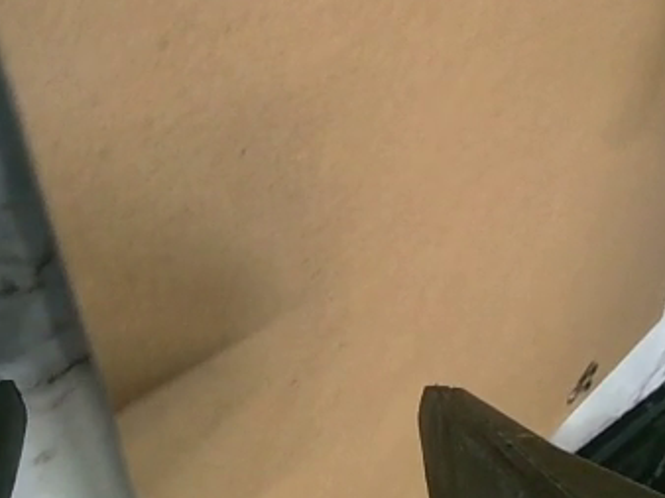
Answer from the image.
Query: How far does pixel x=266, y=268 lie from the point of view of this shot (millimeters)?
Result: 172
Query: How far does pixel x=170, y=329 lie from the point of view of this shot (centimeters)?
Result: 15.5
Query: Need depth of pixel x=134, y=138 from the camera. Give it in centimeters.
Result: 13.4
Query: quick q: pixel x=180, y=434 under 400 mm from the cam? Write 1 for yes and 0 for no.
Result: 1
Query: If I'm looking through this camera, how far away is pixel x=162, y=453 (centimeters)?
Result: 16.6
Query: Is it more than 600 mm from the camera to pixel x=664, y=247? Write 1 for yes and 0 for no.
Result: 0
